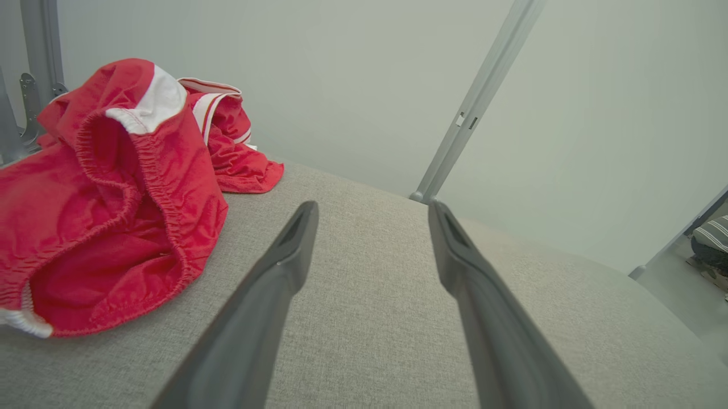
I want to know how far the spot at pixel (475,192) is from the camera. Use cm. About 82.1 centimetres.
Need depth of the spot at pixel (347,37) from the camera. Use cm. It's 60.3 centimetres away.
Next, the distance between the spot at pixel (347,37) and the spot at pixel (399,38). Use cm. Close to 11.6 centimetres.
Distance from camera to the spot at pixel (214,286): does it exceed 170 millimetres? yes
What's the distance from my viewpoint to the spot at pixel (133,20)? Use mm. Somewhere near 558 millimetres.
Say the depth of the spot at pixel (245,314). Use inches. It's about 2.6 inches away.
